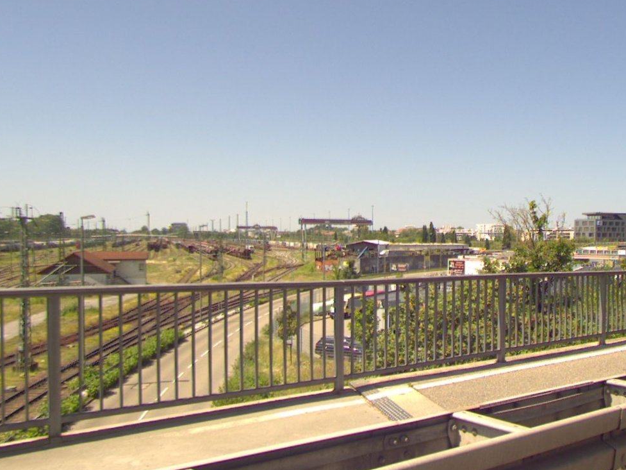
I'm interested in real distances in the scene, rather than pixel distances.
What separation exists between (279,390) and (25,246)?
889 inches

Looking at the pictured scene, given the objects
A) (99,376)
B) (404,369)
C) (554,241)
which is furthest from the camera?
(99,376)

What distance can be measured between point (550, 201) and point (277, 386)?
23864 millimetres

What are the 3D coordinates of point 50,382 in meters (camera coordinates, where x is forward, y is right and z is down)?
(43.96, -17.39, 9.50)

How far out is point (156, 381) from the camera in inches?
1661

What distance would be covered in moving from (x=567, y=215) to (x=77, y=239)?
30662 millimetres

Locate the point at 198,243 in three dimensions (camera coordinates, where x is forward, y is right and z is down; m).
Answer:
(69.36, -11.94, 1.00)

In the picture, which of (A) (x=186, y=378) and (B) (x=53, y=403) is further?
(A) (x=186, y=378)

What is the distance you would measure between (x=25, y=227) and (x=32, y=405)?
14.3 metres

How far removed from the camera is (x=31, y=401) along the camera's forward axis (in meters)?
39.2

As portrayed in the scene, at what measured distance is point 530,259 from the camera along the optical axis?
57.7 ft

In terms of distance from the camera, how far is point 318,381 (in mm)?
34955

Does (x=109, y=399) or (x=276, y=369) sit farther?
(x=276, y=369)

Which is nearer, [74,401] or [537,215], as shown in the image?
[537,215]

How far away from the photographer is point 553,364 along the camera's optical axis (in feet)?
22.5

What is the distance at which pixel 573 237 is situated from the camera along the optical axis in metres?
17.9

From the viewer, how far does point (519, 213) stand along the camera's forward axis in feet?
55.8

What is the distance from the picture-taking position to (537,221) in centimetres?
1803

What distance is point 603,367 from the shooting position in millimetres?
6745

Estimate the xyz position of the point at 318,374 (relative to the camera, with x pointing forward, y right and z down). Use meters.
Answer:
(35.89, 0.37, 7.60)

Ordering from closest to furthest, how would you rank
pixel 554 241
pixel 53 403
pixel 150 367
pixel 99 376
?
pixel 554 241
pixel 53 403
pixel 99 376
pixel 150 367

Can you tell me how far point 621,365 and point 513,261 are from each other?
1130 centimetres

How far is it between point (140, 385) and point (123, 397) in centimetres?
323
